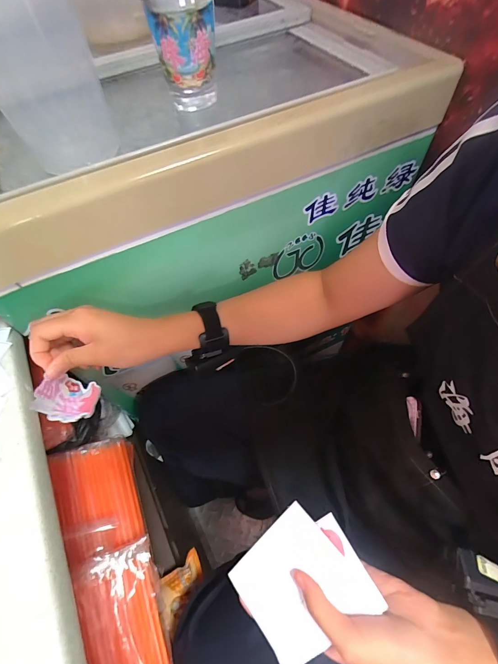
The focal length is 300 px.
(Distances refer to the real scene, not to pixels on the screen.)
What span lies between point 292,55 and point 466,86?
0.25 m

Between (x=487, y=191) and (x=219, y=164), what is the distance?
0.720ft

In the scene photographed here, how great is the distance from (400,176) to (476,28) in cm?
14.7

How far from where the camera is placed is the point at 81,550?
351 millimetres

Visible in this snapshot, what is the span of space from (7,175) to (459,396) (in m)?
0.51

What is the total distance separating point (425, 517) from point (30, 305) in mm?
481

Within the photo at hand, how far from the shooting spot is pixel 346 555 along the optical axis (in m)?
0.26

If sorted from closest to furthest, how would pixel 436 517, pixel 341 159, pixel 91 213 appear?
pixel 91 213 < pixel 436 517 < pixel 341 159

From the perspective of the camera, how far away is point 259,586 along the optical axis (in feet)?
0.87

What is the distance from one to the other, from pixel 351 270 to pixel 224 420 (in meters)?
0.29

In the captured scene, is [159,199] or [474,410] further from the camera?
[159,199]

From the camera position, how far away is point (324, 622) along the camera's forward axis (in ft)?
0.73

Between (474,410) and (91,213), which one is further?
(91,213)

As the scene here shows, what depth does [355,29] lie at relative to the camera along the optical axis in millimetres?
464

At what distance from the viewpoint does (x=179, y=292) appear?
0.41 meters

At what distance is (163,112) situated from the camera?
1.306 ft

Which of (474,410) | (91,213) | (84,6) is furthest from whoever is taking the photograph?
(84,6)

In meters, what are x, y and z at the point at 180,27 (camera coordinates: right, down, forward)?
(-0.069, -0.300, 0.324)

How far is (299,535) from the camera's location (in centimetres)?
27.7

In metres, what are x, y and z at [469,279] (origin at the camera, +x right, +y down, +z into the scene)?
(0.163, -0.037, 0.229)

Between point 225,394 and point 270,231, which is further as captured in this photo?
point 225,394

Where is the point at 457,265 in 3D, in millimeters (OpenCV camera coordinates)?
(160, -49, 240)

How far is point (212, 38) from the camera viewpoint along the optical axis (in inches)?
13.82
